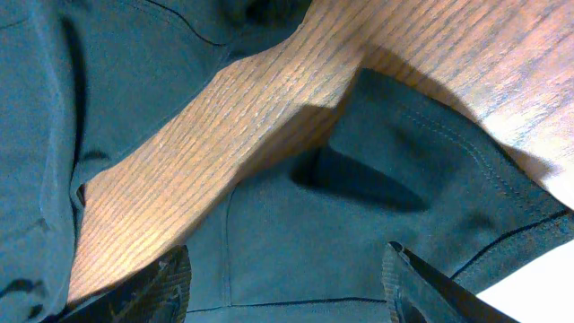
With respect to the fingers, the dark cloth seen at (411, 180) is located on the right.
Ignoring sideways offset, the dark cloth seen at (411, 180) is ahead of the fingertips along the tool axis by 3cm.
